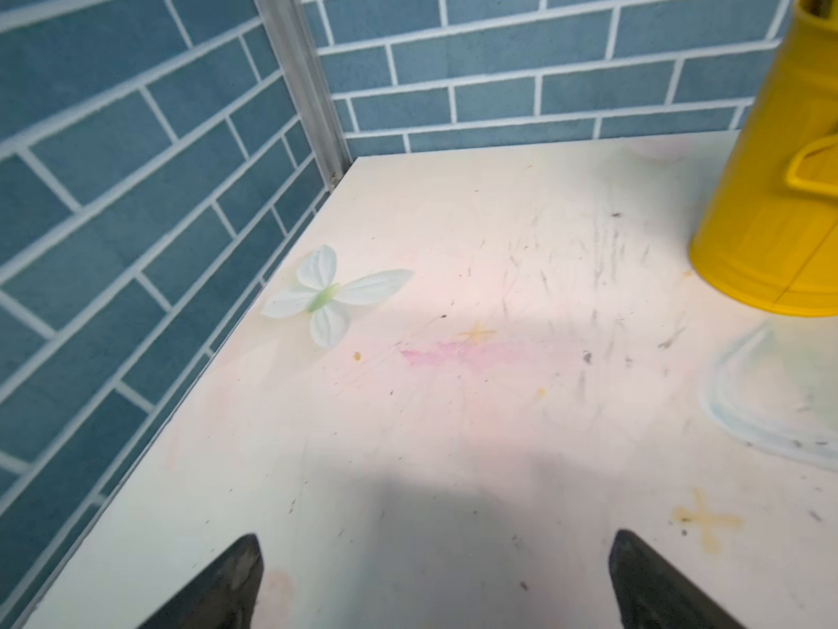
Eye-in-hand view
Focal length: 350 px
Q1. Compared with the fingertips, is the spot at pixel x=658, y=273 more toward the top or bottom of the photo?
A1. top

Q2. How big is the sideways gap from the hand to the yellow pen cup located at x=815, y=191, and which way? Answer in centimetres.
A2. 16.0 right

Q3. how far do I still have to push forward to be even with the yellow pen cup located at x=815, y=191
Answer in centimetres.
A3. 9.6

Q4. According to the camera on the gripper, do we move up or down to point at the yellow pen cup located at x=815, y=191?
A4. up

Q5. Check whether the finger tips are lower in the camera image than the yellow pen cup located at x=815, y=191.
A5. yes

